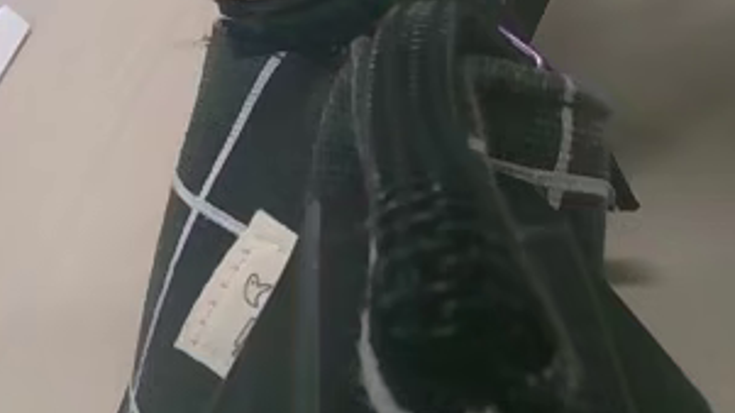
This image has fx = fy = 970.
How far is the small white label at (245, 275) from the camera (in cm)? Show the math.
Real span ≈ 2.1 cm
Endpoints: (198, 360), (277, 220)
Span in the image = √((277 − 198)² + (360 − 220)²) = 161 px
Distance from the camera = focal length × real span / span in the image = 970 × 2.1 / 161 = 12.7 cm
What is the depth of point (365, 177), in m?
0.073
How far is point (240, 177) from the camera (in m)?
0.134
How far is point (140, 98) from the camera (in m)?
0.394
